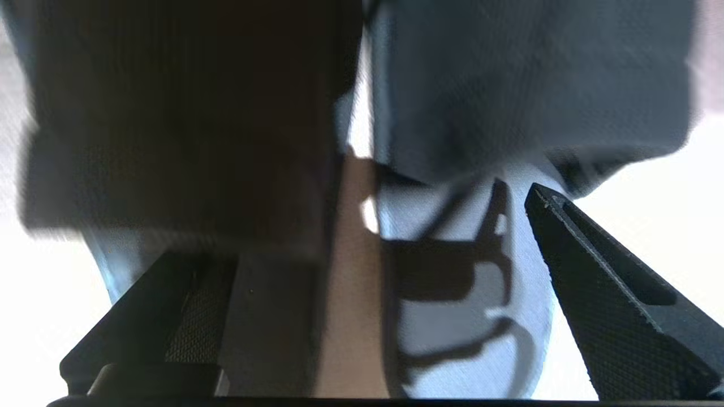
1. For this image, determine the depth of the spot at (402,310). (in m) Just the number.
0.146
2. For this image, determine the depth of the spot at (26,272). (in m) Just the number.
0.131
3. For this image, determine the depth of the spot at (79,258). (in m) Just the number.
0.133
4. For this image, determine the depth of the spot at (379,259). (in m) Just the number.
0.147
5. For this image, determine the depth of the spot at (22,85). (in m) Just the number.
0.114
